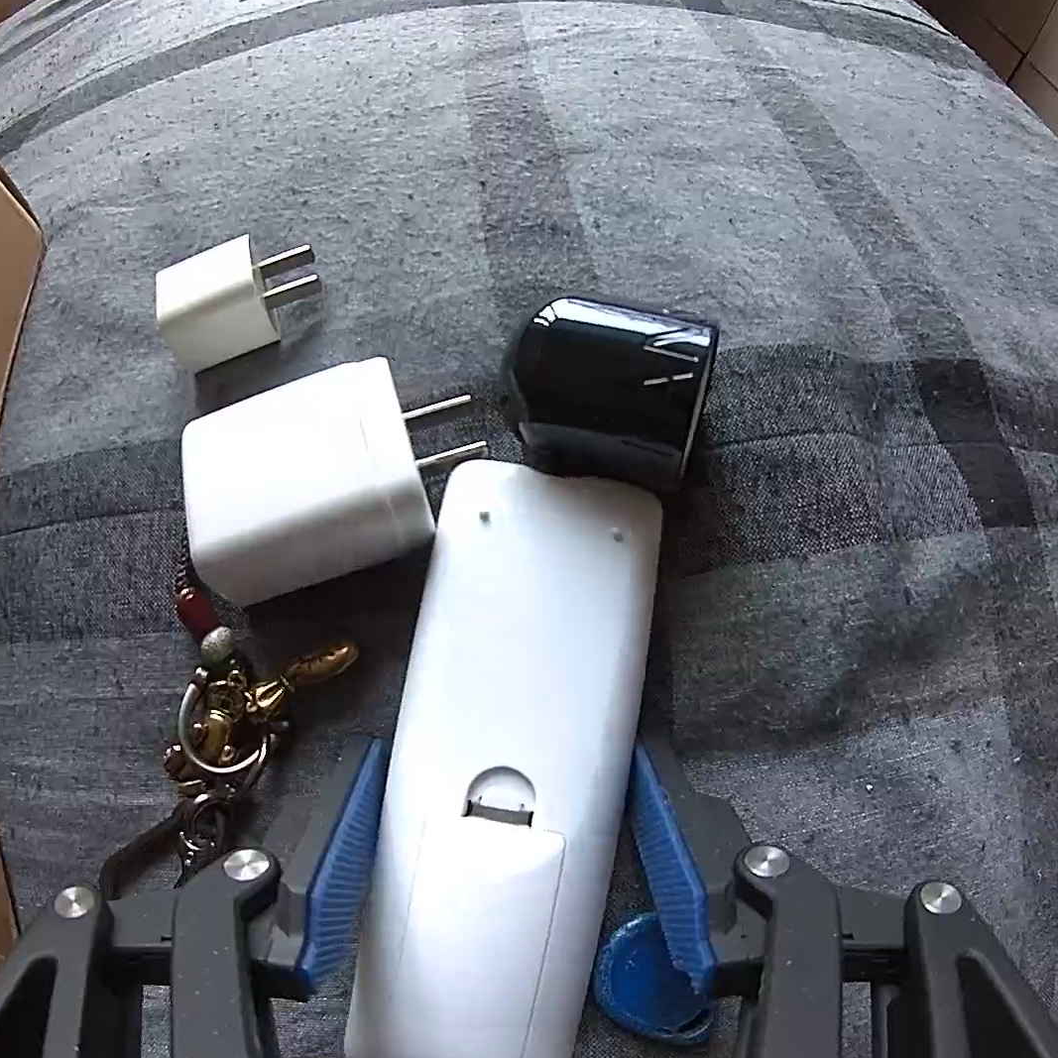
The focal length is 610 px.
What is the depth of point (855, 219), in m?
0.151
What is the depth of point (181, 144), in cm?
17.6
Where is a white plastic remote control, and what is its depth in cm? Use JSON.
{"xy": [527, 663], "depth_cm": 10.9}
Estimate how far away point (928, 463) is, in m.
0.128
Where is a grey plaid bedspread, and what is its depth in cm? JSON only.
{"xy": [973, 619], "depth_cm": 11.8}
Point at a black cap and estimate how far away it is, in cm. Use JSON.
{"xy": [604, 386], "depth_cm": 10.6}
